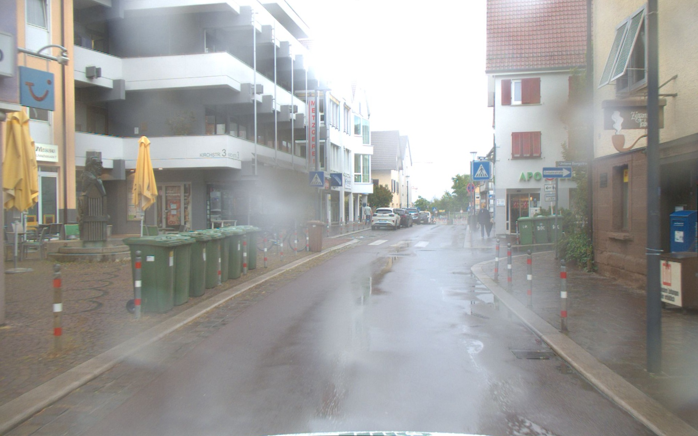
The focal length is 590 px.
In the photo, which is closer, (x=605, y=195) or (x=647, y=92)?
(x=647, y=92)

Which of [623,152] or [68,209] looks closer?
[623,152]

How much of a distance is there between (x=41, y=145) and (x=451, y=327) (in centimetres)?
2028

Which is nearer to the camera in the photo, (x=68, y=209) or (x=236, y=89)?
(x=68, y=209)

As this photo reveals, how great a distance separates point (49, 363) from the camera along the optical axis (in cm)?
577

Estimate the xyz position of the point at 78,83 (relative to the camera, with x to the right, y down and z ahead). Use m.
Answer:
(-11.89, -5.40, 25.25)

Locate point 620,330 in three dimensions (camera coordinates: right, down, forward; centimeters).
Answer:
(338, 141, 747)

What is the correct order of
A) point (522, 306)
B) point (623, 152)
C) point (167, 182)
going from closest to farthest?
point (522, 306) < point (623, 152) < point (167, 182)

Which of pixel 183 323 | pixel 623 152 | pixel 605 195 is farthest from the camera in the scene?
pixel 605 195

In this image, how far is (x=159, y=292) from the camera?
8.50 metres

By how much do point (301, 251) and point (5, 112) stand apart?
46.2ft

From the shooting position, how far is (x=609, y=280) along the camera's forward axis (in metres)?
12.4

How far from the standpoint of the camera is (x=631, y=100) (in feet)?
32.8

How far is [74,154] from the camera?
24.3 metres

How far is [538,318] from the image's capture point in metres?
8.51

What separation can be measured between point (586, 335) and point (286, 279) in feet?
25.2

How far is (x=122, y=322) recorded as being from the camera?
7885mm

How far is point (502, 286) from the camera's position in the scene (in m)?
12.3

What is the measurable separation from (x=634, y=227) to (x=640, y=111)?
2.75m

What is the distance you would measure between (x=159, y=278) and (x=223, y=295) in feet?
7.13

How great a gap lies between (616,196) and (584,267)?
234 centimetres

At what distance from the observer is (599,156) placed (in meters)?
13.8

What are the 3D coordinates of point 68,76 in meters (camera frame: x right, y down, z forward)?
(-11.73, -5.38, 24.10)
